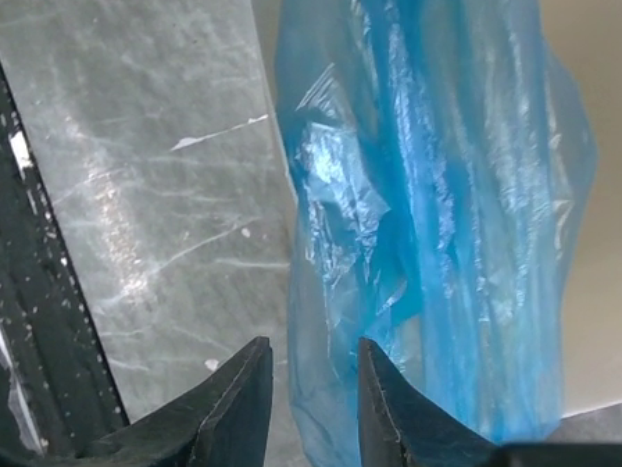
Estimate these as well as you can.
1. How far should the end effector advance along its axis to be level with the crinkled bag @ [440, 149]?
approximately 6 centimeters
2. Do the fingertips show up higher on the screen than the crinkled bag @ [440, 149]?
no
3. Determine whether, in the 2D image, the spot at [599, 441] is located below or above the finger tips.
below
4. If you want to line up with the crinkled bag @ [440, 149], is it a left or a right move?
right
